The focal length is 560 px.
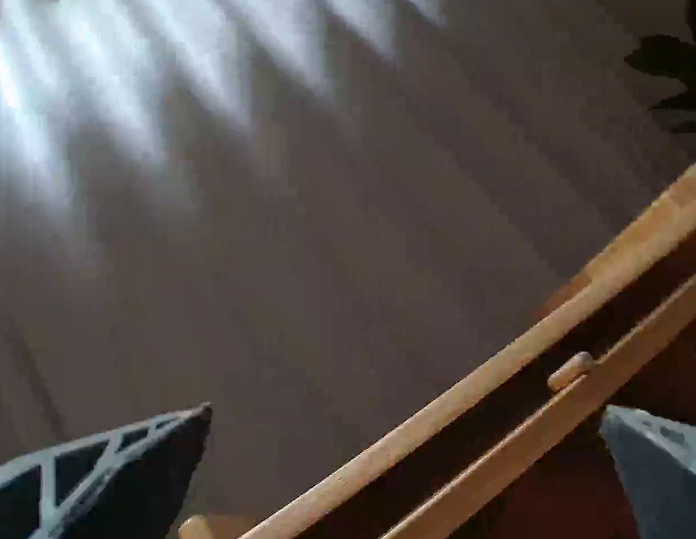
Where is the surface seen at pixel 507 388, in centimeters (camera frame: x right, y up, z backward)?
(8.7, -6.6, -29.8)

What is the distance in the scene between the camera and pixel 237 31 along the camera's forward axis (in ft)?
5.00

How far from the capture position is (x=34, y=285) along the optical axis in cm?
120.0

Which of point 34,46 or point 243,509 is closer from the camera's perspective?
point 243,509

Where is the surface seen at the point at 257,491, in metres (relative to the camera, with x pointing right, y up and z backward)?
(-0.174, -0.414, -1.034)

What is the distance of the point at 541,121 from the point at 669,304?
124.7 centimetres

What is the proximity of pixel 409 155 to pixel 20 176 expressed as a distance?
3.100ft

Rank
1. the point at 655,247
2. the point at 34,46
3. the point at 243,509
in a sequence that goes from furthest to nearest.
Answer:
the point at 34,46
the point at 243,509
the point at 655,247

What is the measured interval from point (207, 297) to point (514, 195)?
75.4cm

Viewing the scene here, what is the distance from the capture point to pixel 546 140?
1.40 metres

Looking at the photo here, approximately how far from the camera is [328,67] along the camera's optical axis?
1.51 metres

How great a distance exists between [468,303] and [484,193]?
0.29m

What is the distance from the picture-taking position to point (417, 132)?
138.0 centimetres

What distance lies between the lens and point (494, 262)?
47.97 inches

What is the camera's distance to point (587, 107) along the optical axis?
141.3 cm

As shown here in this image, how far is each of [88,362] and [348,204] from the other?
2.142 ft

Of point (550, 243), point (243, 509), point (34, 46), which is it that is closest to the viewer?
point (243, 509)

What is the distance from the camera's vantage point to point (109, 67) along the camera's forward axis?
148.8 cm

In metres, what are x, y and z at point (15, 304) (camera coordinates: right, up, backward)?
(-0.709, -0.073, -1.173)

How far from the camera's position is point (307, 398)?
1121mm

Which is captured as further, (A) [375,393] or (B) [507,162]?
(B) [507,162]

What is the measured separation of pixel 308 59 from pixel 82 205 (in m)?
0.70

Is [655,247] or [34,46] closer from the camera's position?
[655,247]
